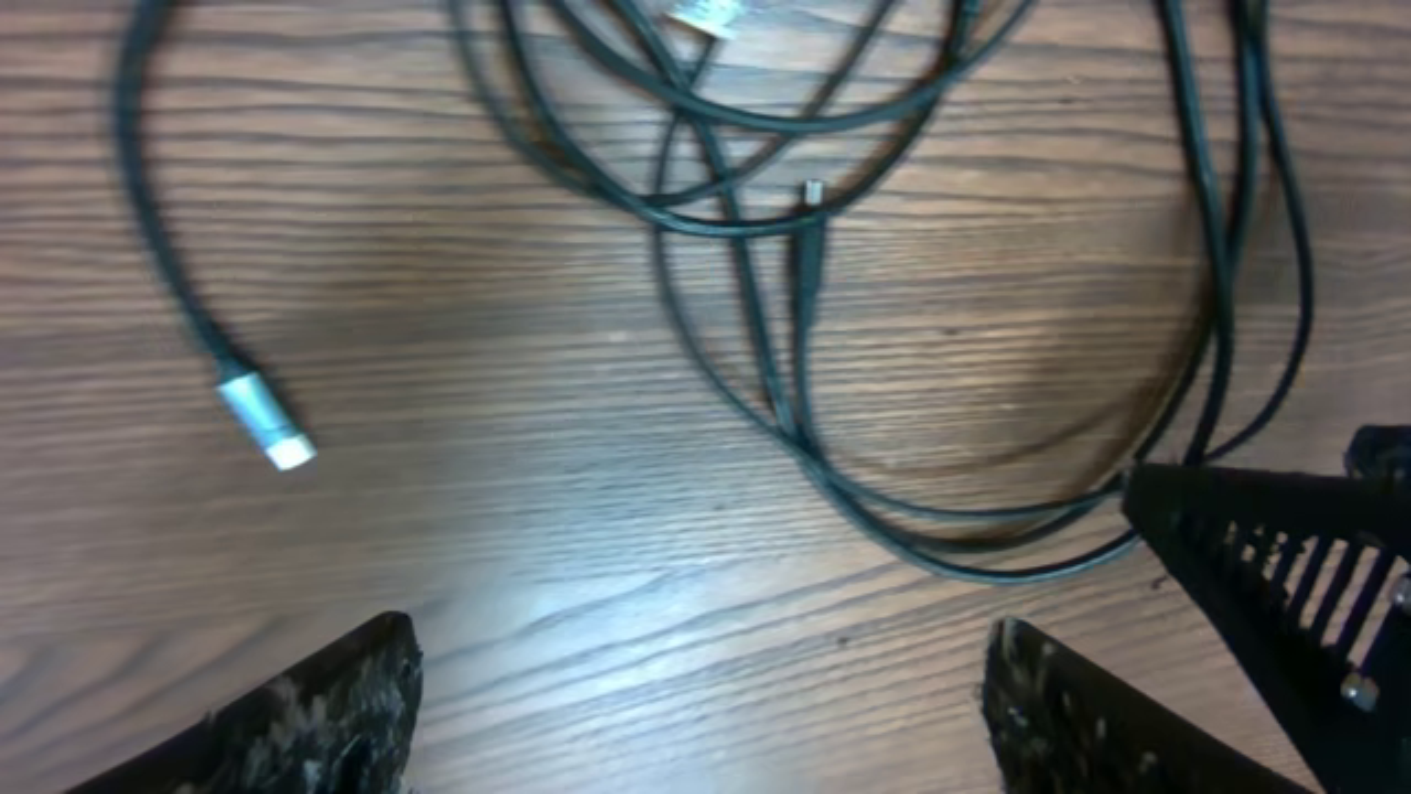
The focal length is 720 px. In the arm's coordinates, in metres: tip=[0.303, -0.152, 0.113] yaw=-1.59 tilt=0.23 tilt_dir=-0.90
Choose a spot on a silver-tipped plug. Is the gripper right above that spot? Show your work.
Silver-tipped plug: pixel (248, 395)
Spot straight below the gripper: (630, 388)
Offset right in the picture ≈ -0.100 m
Offset up in the picture ≈ 0.004 m
Picture right, in the arm's axes = (cos(yaw), sin(yaw)) = (cos(-1.59), sin(-1.59)) = (-0.019, -1.000)
Picture up, in the arm's axes = (-sin(yaw), cos(yaw)) = (1.000, -0.019)
Move = offset right * picture right + offset up * picture up = -0.100 * (-0.019, -1.000) + 0.004 * (1.000, -0.019) = (0.006, 0.100) m
New position = tip + move = (0.303, -0.152) + (0.006, 0.100) = (0.309, -0.052) m
Length of the move = sqrt(0.006^2 + 0.100^2) = 0.100 m
Lined up (within 0.02 m)? 0.100 >= 0.02, so no
